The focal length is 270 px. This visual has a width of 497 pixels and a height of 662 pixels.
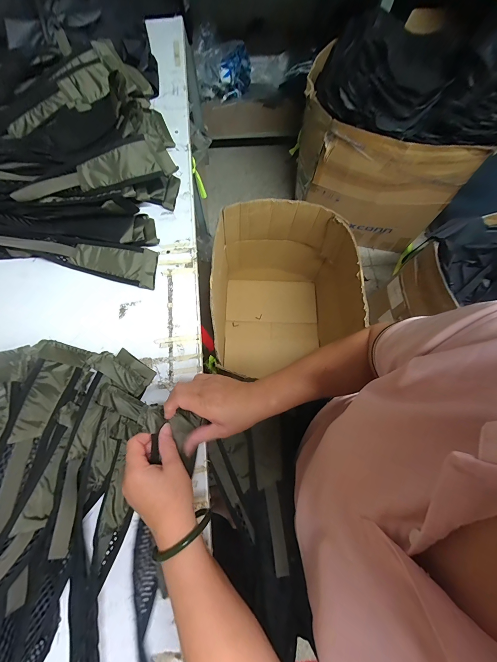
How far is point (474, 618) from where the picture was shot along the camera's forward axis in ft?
0.516

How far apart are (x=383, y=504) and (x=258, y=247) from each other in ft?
3.305

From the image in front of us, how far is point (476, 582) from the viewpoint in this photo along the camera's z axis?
16.4cm

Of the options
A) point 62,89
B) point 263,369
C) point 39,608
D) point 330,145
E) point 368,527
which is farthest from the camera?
point 263,369

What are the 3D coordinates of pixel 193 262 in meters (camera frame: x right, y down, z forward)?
(-0.111, -0.139, 0.540)

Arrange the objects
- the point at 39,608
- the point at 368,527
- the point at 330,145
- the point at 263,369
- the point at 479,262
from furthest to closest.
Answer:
1. the point at 263,369
2. the point at 330,145
3. the point at 479,262
4. the point at 39,608
5. the point at 368,527

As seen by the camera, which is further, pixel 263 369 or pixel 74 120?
pixel 263 369

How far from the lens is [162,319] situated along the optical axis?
0.507 metres

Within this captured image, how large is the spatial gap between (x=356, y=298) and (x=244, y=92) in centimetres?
124.9

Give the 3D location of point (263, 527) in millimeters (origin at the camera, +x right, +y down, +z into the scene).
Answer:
(25, 315, 424)

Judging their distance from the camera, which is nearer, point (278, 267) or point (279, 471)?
point (279, 471)

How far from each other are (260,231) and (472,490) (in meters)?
0.969

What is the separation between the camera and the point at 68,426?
0.405 m

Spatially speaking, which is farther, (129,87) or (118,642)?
(129,87)

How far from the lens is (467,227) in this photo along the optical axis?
2.535ft

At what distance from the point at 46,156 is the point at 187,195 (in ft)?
0.858

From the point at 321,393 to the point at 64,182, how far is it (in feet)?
1.919

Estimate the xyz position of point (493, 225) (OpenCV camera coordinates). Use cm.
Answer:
(75.6, -32.5, 81.9)

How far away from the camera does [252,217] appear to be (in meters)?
0.919

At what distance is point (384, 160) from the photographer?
0.908 m

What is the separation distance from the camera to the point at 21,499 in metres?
0.362

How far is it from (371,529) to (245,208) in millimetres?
864

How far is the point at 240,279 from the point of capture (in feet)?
4.254
